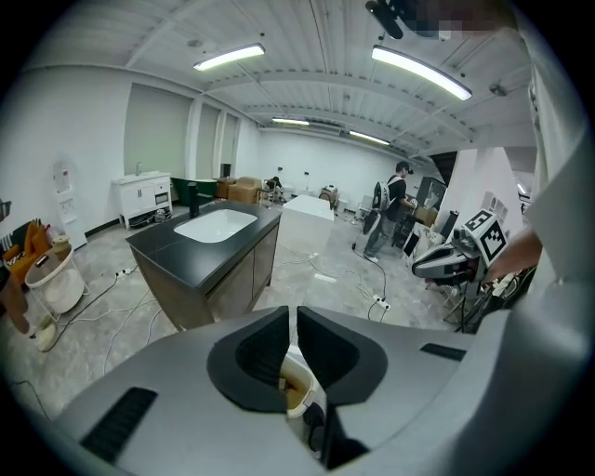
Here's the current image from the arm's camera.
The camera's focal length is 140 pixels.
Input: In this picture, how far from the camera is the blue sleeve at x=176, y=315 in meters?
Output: I'd need a view that shows the blue sleeve, and this one doesn't.
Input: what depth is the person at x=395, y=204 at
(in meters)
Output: Roughly 1.9m.
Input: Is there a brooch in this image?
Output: no
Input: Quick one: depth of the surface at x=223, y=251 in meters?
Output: It's roughly 0.5m from the lens.
